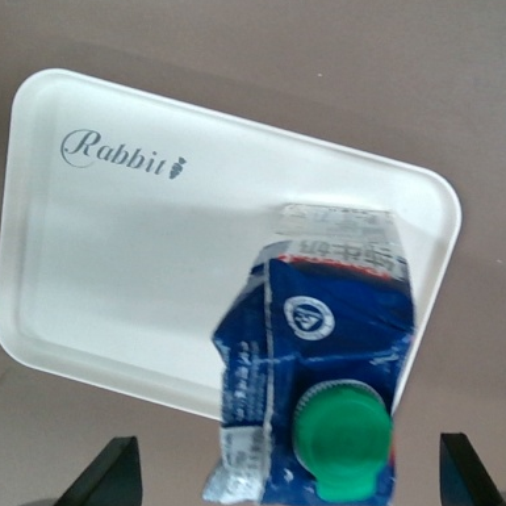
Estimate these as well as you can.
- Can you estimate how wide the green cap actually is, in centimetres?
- Roughly 3.1 cm.
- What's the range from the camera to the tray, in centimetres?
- Roughly 36.9 cm.
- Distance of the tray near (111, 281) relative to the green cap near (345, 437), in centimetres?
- Roughly 26.9 cm.
